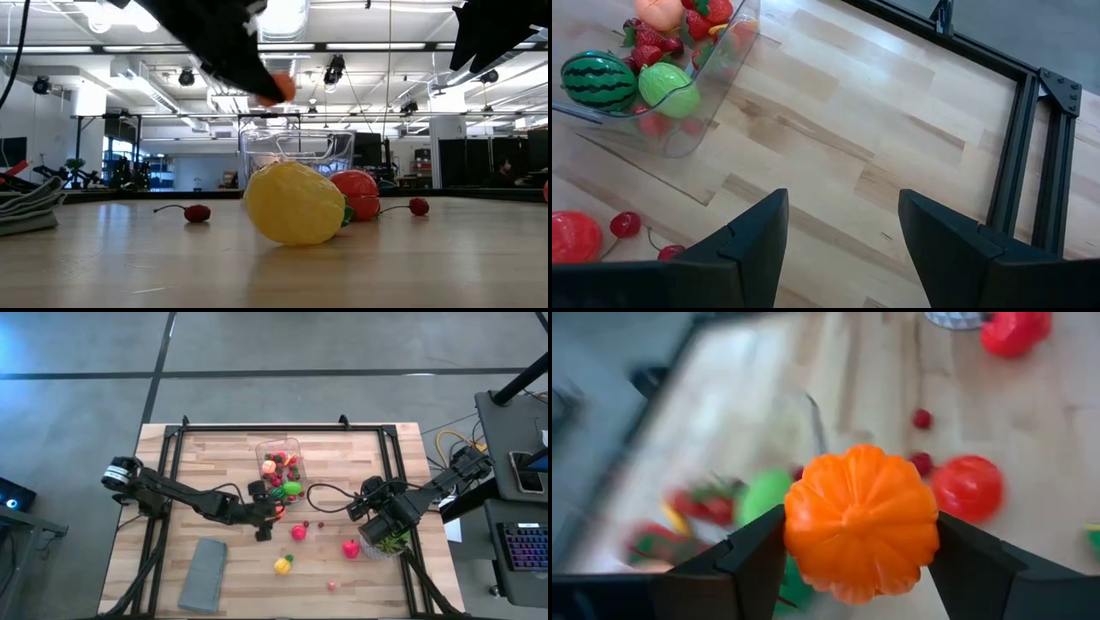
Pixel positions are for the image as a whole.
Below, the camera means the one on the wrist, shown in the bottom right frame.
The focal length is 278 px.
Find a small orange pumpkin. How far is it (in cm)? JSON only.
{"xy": [860, 522], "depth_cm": 7.7}
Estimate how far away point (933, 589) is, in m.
0.209
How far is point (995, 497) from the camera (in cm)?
19.5
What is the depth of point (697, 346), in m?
0.510
